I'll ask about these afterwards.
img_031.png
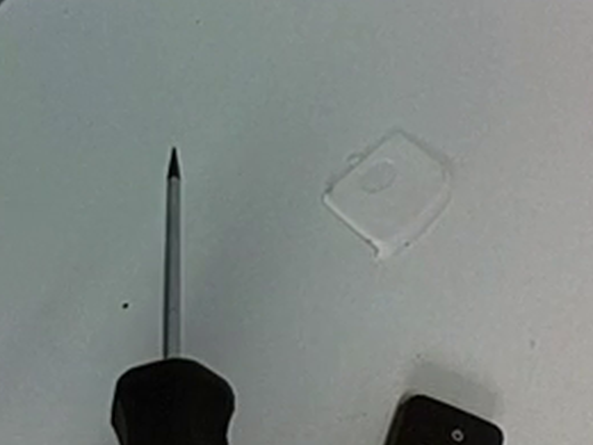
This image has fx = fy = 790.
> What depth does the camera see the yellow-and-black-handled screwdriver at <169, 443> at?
3.8 in
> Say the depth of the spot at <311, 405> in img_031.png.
10.2 in
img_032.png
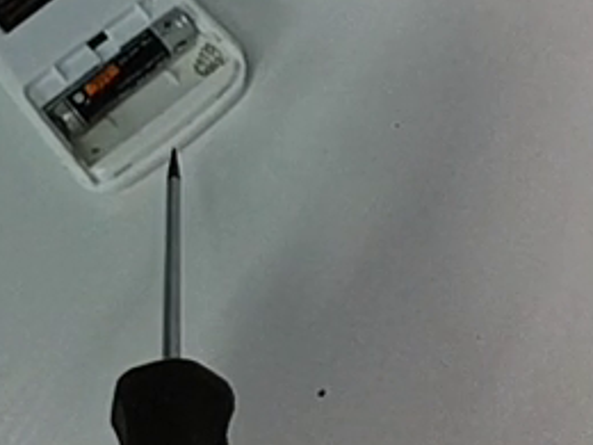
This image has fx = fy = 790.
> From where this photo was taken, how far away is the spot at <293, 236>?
7.8 in
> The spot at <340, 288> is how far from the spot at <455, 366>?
1.4 in
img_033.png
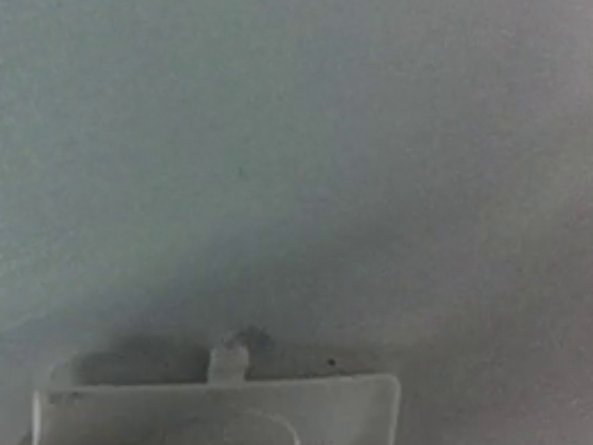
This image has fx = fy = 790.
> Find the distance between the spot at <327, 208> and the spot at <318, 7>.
1.0 in
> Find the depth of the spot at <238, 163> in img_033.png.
3.7 in
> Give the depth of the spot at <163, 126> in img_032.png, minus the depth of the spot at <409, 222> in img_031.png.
-4.2 in
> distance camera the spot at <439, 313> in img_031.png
11.4 in
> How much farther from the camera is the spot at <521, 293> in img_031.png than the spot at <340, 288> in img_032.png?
4.2 in
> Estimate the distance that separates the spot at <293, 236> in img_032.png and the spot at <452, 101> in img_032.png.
2.3 in
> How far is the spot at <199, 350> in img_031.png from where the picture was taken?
10.1 in
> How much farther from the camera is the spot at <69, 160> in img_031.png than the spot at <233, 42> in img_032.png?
3.1 in
